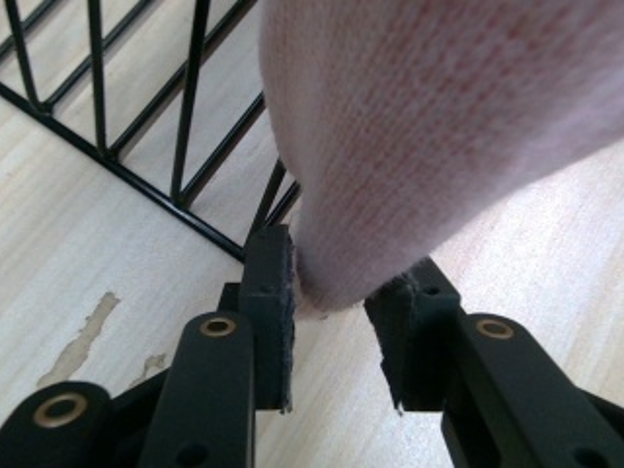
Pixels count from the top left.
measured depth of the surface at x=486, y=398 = 6.2 centimeters
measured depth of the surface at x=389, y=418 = 14.7 centimeters
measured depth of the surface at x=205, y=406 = 5.3 centimeters
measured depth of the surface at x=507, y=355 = 6.6 centimeters
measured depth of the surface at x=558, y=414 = 5.4 centimeters
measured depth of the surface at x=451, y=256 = 16.1 centimeters
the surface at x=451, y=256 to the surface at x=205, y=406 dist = 12.7 centimeters
